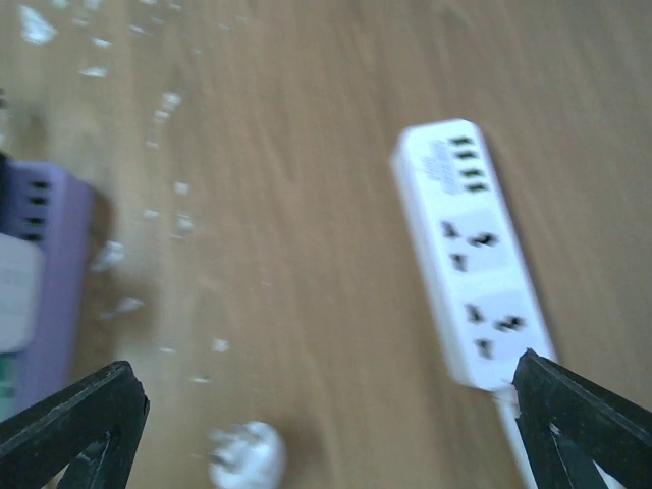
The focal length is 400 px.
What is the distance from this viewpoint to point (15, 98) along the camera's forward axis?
0.273 meters

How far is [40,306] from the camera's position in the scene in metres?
0.211

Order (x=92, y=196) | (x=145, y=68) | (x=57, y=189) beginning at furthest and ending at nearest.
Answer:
(x=145, y=68)
(x=92, y=196)
(x=57, y=189)

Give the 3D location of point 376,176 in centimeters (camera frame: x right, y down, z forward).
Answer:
(3.3, -4.7, 27.1)

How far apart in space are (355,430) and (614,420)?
189mm

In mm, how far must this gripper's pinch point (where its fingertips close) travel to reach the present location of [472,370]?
145

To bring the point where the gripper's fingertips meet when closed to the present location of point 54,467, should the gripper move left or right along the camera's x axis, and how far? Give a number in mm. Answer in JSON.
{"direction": "left", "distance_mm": 46}

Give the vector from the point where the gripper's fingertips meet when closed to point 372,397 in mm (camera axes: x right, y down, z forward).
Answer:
(26, 58, 141)

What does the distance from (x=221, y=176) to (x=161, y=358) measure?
12.0 centimetres

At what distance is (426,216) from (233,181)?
0.127m

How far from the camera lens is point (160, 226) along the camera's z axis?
10.08 inches

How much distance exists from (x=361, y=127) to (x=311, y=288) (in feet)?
0.387

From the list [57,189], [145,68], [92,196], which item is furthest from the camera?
[145,68]

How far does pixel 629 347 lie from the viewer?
0.822 ft

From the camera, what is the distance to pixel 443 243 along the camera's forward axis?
0.755ft

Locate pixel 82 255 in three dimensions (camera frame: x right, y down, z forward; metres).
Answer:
(-0.154, 0.006, 0.247)

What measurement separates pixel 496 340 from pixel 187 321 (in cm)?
18.0

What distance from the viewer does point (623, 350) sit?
250 mm

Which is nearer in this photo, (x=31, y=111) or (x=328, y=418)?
(x=328, y=418)

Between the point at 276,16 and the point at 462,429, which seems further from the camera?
the point at 276,16

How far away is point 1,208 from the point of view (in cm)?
21.6

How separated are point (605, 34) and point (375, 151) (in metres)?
0.211

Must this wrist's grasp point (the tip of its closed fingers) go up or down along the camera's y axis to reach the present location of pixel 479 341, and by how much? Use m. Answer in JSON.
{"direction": "down", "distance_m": 0.019}

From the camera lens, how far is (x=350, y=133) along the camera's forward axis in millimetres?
277

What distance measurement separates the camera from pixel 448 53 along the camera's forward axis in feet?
0.974

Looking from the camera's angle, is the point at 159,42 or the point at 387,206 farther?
the point at 159,42

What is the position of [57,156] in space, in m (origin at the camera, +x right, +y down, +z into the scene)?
(-0.181, -0.060, 0.264)
